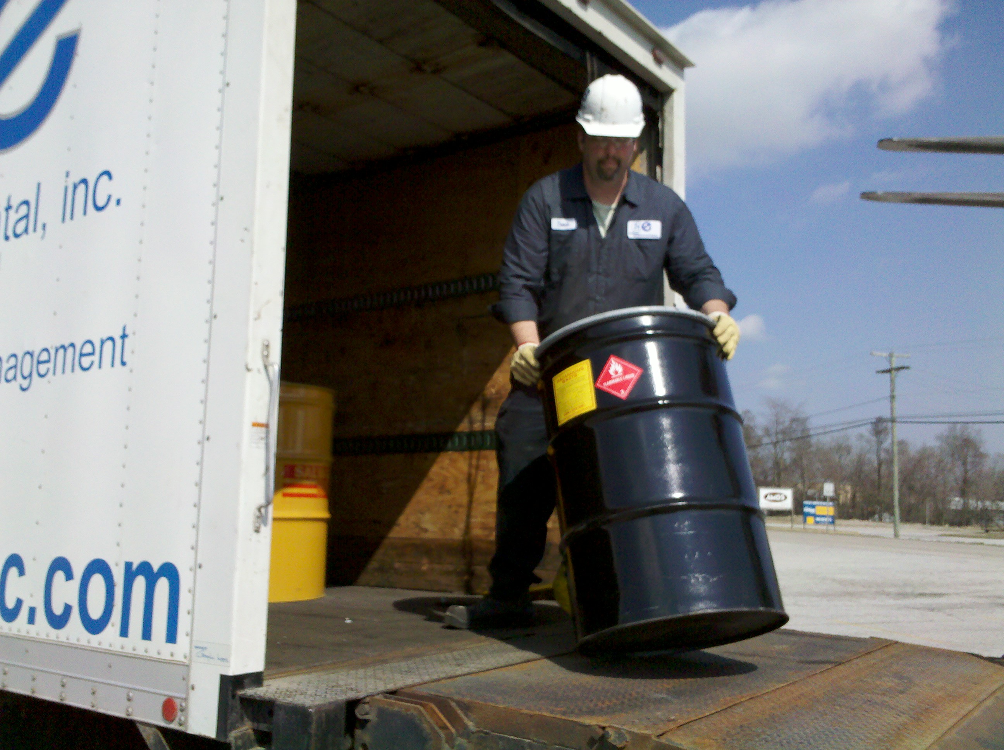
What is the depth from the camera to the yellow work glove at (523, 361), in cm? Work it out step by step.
Edges: (526, 342), (526, 386)
Real span across the view: about 14.1 cm
Apparent span = 386 - 342 = 44 px
Focal length: about 870 px
Depth = focal length * real span / apparent span = 870 * 14.1 / 44 = 278.8 cm
